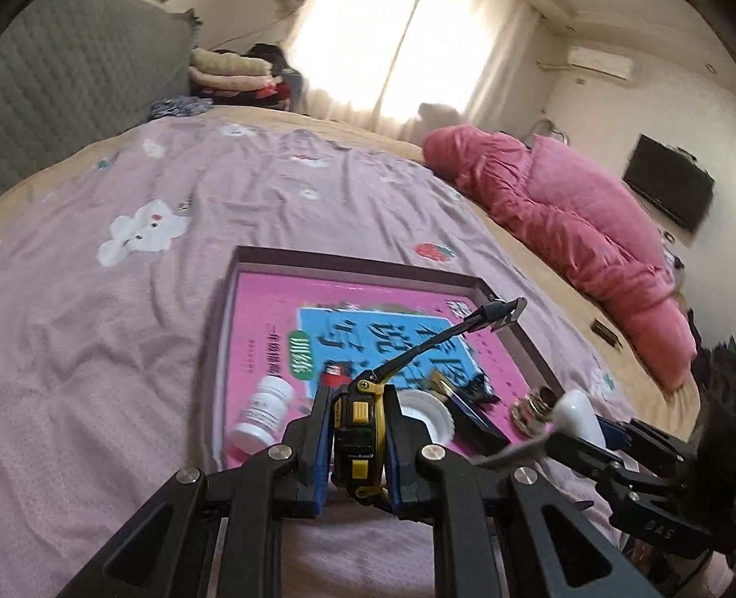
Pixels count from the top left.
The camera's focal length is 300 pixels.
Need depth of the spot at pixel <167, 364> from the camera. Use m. 0.180 meters.
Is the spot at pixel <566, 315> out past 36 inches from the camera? No.
